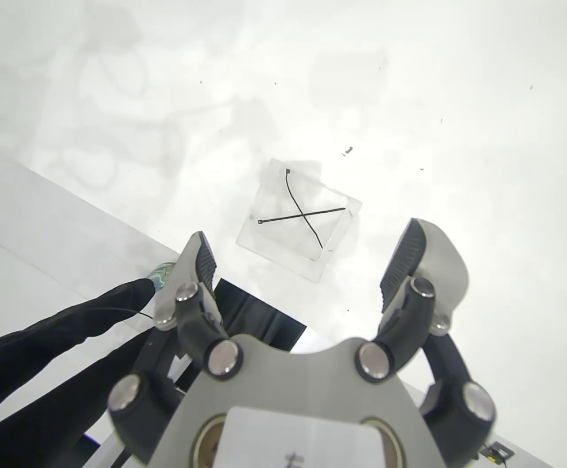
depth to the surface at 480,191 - 203 millimetres
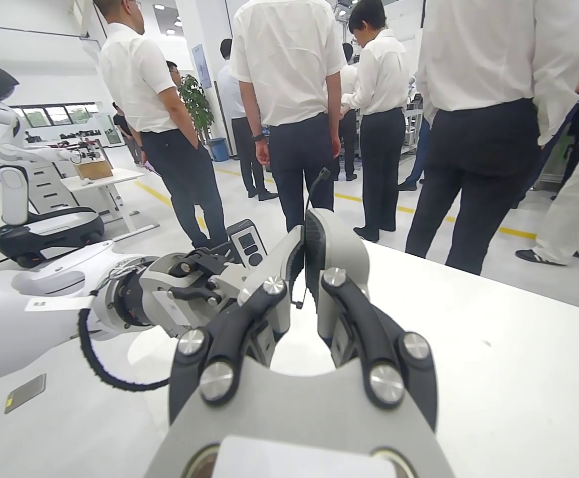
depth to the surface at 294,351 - 414 millimetres
